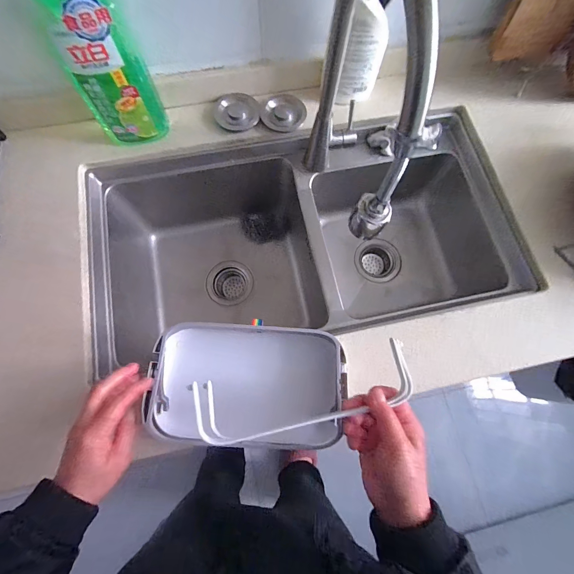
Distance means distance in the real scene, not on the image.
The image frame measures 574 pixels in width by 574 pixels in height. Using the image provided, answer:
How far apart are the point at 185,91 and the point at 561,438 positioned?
5.140 ft

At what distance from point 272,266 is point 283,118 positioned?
1.016ft

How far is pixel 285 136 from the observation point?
56.6 centimetres

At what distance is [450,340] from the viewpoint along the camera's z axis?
46.5 cm

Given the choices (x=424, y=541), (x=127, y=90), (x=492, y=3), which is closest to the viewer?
(x=424, y=541)

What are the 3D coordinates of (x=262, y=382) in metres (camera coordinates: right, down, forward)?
(-0.035, 0.138, 0.442)

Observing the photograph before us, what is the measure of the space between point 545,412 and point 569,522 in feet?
1.350

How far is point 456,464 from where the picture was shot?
1.100 meters

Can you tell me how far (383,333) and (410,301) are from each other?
0.313 meters

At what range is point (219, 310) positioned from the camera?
2.277 ft

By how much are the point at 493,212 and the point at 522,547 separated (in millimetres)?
1477

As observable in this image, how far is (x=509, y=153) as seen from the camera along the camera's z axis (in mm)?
593

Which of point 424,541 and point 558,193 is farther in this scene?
point 558,193

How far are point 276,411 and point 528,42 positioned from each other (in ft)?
2.458

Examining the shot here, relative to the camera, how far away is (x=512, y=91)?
1.968ft

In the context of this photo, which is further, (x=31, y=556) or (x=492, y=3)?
(x=492, y=3)

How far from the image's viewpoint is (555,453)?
111.4 centimetres

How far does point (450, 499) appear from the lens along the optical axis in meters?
1.094

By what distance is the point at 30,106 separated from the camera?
52.7 cm

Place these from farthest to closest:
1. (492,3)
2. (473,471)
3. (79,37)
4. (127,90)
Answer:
(473,471) → (492,3) → (127,90) → (79,37)

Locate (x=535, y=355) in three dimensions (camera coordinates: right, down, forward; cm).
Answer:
(37.1, 10.2, 45.9)

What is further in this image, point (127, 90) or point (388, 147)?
point (388, 147)

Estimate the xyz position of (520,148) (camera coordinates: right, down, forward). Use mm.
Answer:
(444, -263, 582)
